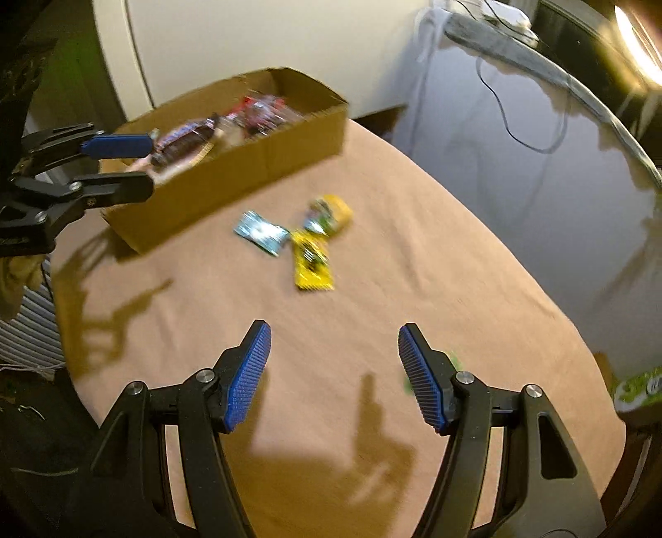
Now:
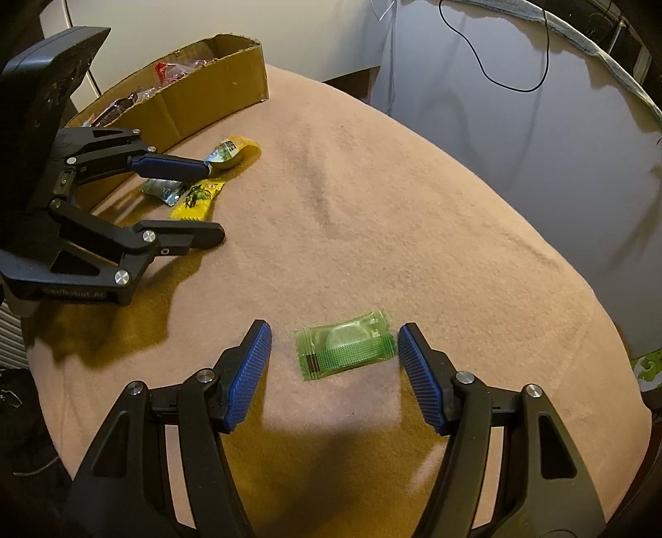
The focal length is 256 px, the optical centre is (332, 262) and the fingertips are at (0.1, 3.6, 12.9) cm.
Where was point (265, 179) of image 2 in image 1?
[362, 242]
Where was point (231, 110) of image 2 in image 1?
[313, 160]
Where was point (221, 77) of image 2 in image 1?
[313, 131]
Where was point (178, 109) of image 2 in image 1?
[273, 156]
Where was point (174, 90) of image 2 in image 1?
[275, 137]
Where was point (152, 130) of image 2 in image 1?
[245, 171]
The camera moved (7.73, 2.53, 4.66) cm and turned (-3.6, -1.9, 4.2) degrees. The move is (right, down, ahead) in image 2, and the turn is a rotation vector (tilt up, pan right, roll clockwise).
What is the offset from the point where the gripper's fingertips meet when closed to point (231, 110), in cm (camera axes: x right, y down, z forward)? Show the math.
In image 1: (313, 160)
Lens distortion: too large to triangulate
Estimated depth ≈ 20.0 cm
Right of the camera ≈ -9.6 cm
Down from the camera ≈ -14.5 cm
From the fingertips = (right, down, depth) - fingertips = (-9.6, -14.5, 20.0) - (0.1, 3.6, 12.9) = (-9.7, -18.1, 7.1) cm
Between the fingers? no
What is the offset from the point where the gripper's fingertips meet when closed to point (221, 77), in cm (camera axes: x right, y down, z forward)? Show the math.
In image 1: (313, 131)
Lens distortion: too large to triangulate
Estimated depth ≈ 16.2 cm
Right of the camera ≈ -9.6 cm
Down from the camera ≈ -15.9 cm
From the fingertips = (right, down, depth) - fingertips = (-9.6, -15.9, 16.2) - (0.1, 3.6, 12.9) = (-9.7, -19.5, 3.3) cm
Between the fingers? no
